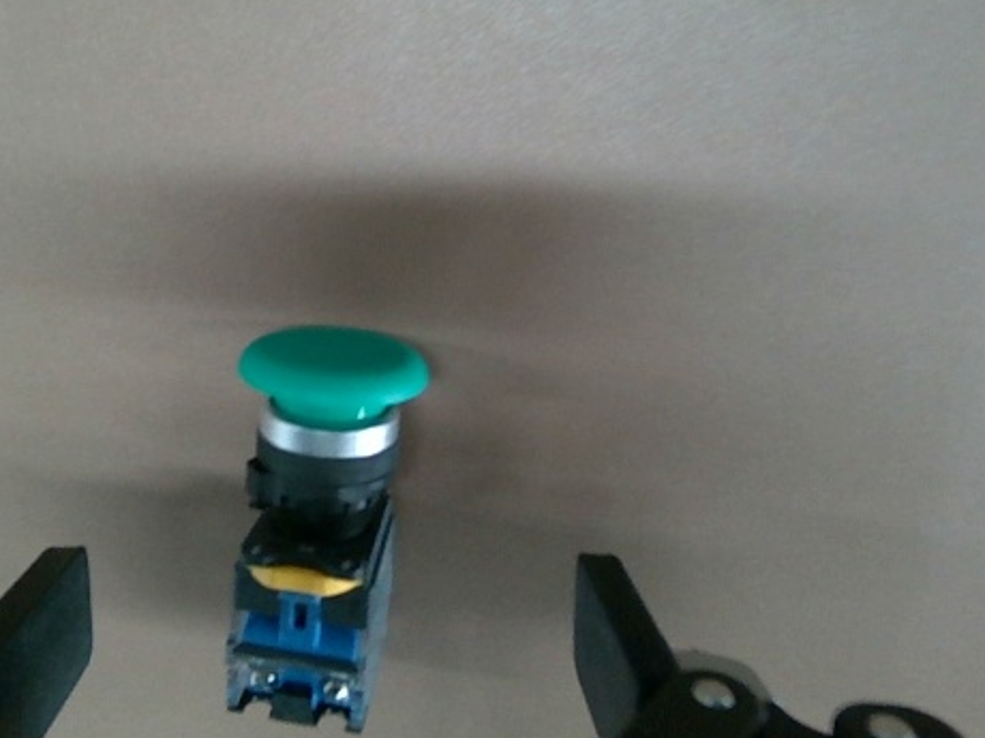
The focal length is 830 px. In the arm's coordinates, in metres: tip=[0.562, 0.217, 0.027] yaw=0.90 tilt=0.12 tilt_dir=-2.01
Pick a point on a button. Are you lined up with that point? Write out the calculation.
Button: at (328, 505)
Where the gripper would land: (340, 574)
Error right in the picture ≈ -0.003 m
Error up in the picture ≈ 0.013 m
Picture right, in the arm's axes = (cos(yaw), sin(yaw)) = (cos(0.90), sin(0.90)) = (0.622, 0.783)
Picture up, in the arm's axes = (-sin(yaw), cos(yaw)) = (-0.783, 0.622)
Move = error right × picture right + error up × picture up = -0.003 × (0.622, 0.783) + 0.013 × (-0.783, 0.622) = (-0.012, 0.006) m
Goal = tip + move = (0.562, 0.217) + (-0.012, 0.006) = (0.550, 0.223) m
Distance to move = √((-0.012)² + 0.006²) = 0.013 m
Lined up (within 0.02 m)? 0.013 < 0.02, so yes
